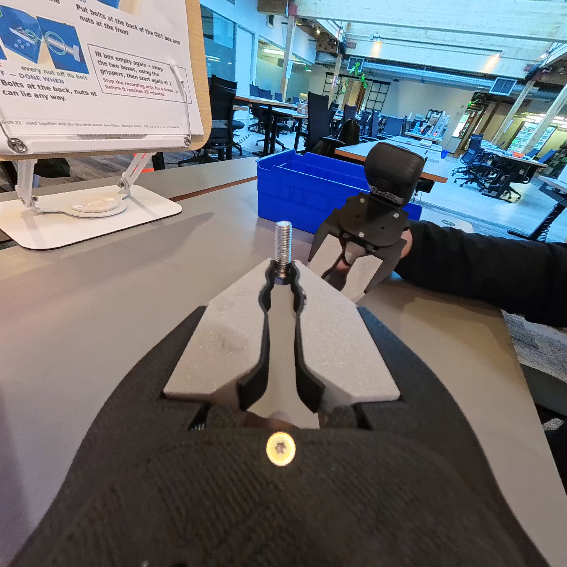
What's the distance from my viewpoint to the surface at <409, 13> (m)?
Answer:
4.904
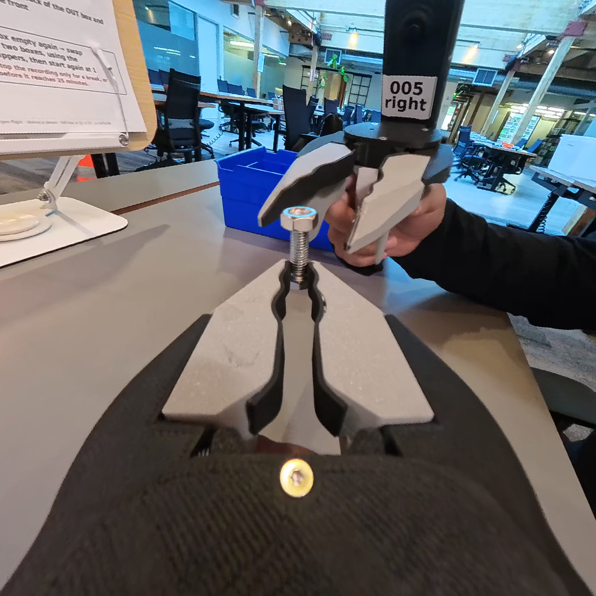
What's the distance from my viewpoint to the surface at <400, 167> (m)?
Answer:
0.162
